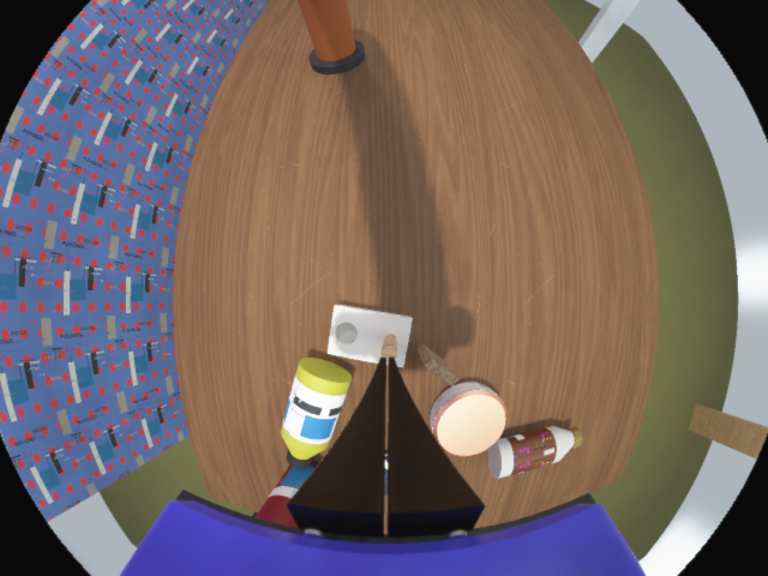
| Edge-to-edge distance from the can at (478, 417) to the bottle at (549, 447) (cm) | 0.6 centimetres |
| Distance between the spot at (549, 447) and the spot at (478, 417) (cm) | 10.9 centimetres |
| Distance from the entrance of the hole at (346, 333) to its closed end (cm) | 0.9 centimetres |
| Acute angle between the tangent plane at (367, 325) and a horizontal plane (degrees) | 0° |
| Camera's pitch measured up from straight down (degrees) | 3° |
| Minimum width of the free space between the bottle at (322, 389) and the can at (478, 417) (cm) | 9.6 centimetres |
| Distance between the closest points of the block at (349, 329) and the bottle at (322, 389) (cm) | 1.6 centimetres |
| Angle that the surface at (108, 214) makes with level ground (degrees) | 90° |
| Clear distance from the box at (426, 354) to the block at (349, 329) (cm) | 1.3 centimetres |
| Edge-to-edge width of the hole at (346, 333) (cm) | 2.3 centimetres |
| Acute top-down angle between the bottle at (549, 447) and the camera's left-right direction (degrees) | 2° |
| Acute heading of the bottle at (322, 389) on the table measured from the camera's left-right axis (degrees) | 71° |
